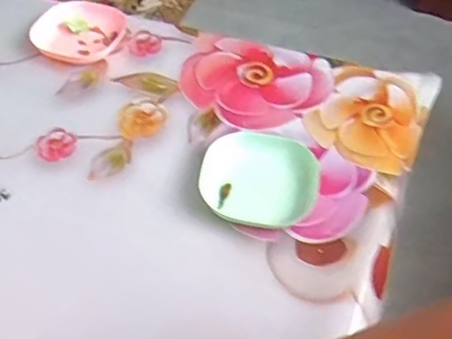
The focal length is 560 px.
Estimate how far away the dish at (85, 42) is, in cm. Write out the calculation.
Endpoints: (28, 32), (126, 32)
Actual size: about 14.5 cm
Apparent size = 126 - 28 = 98 px
Depth = focal length * actual size / apparent size = 560 * 14.5 / 98 = 82.9 cm
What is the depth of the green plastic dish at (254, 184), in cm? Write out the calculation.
Endpoints: (198, 179), (319, 179)
Actual size: about 13.8 cm
Apparent size = 319 - 198 = 121 px
Depth = focal length * actual size / apparent size = 560 * 13.8 / 121 = 63.9 cm
